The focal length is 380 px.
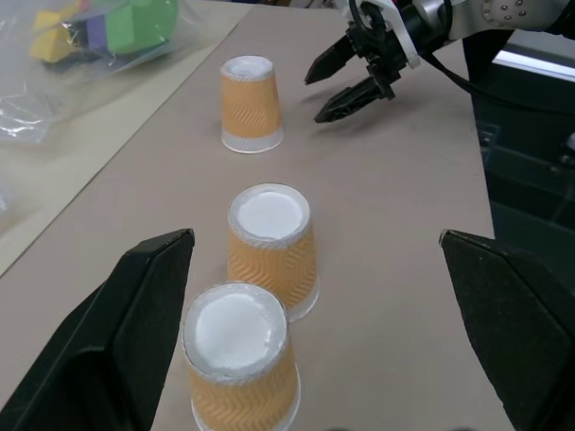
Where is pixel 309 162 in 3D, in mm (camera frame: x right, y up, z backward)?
(23, 56, -393)

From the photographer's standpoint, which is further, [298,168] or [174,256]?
[298,168]

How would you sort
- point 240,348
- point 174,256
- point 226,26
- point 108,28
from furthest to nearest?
point 226,26
point 108,28
point 240,348
point 174,256

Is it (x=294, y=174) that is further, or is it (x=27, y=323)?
(x=294, y=174)

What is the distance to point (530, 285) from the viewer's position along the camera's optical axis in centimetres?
6.9

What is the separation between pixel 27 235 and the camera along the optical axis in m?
0.315

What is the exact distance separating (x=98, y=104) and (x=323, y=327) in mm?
398

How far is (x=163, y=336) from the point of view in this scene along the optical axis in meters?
0.077

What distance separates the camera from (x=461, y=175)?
380mm

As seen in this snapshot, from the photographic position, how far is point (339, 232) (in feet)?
1.063

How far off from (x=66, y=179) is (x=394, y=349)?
13.42 inches

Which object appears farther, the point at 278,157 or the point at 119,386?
the point at 278,157

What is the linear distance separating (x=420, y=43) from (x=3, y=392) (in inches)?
17.04

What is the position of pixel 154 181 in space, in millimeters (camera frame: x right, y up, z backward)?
(-132, 33, -369)

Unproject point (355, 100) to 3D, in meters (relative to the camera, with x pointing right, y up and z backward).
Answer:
(0.069, 0.118, -0.384)

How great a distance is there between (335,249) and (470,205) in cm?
14.3

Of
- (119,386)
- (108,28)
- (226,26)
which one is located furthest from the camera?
(226,26)

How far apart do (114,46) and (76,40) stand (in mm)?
65

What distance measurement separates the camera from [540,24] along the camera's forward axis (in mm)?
337

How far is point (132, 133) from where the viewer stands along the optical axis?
1.399 ft

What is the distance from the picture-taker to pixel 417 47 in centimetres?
35.6

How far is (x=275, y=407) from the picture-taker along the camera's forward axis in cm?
18.5

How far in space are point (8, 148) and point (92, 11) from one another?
22.8 cm
